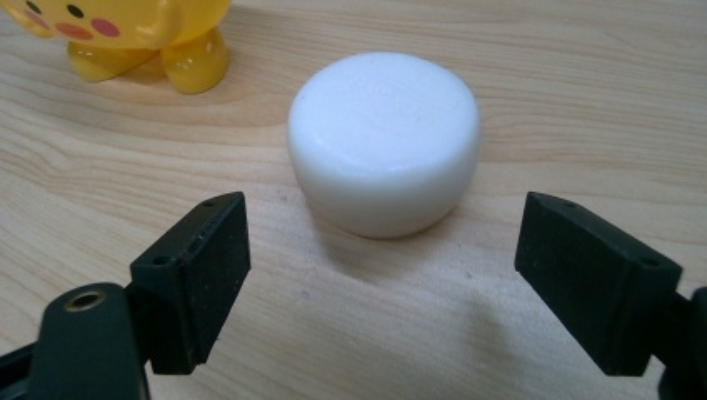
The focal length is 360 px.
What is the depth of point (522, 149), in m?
0.15
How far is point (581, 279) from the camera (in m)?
0.07
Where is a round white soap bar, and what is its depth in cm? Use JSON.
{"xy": [384, 112], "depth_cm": 11.6}
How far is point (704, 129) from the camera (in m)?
0.15
